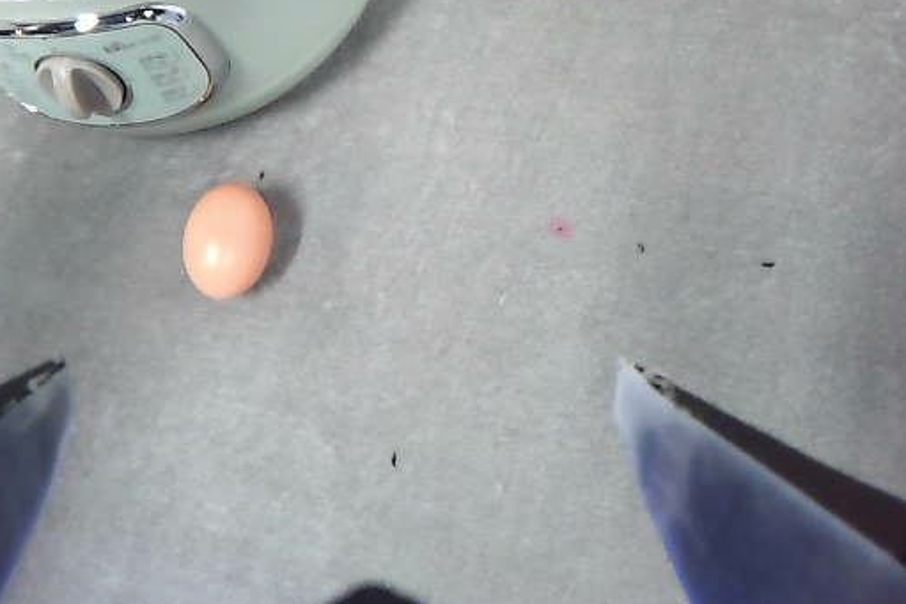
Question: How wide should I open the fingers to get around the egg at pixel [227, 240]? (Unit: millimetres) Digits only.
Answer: 44

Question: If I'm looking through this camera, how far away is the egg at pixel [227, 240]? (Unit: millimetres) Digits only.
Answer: 375

